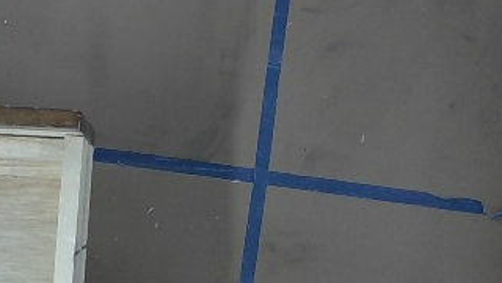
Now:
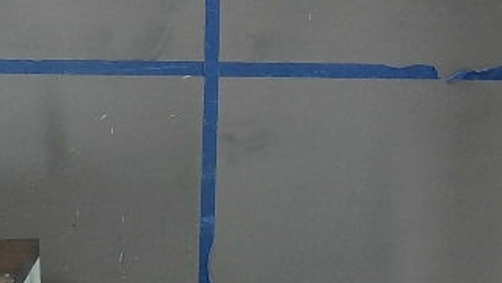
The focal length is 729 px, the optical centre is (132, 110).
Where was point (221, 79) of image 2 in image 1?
[269, 188]
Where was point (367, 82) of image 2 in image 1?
[413, 209]
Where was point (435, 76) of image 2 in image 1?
[480, 211]
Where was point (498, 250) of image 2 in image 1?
out of view
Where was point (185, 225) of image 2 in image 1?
out of view
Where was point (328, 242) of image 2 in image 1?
out of view
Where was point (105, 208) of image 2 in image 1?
out of view
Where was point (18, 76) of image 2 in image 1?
hidden
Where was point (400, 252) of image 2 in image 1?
out of view
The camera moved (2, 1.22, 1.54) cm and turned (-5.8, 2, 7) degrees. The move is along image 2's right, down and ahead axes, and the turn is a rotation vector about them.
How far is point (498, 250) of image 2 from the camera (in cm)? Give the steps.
Match in image 1: out of view, so can't triangulate
Estimated depth: about 50.6 cm
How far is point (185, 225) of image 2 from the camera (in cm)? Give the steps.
Match in image 1: out of view, so can't triangulate
Estimated depth: about 50.5 cm
